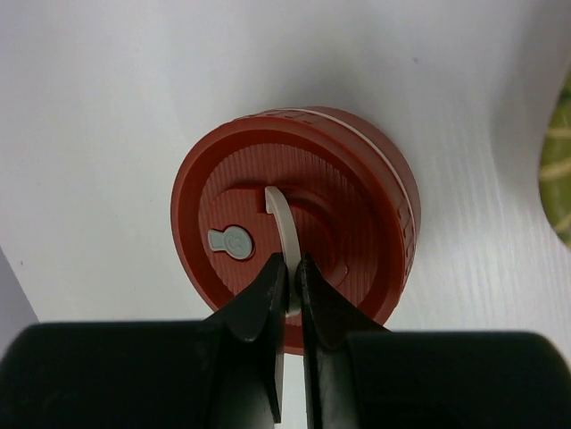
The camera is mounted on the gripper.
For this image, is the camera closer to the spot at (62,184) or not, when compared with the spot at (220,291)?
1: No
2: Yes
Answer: 1
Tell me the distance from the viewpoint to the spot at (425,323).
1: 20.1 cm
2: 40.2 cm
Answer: 1
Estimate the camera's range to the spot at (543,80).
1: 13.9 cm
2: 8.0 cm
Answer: 1
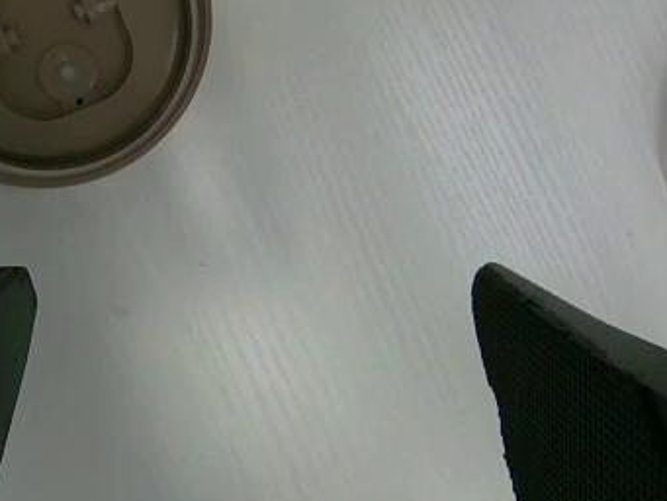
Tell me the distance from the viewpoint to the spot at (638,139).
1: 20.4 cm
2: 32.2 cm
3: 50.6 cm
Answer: 2
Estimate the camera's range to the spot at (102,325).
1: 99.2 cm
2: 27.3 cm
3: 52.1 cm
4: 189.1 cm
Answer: 2
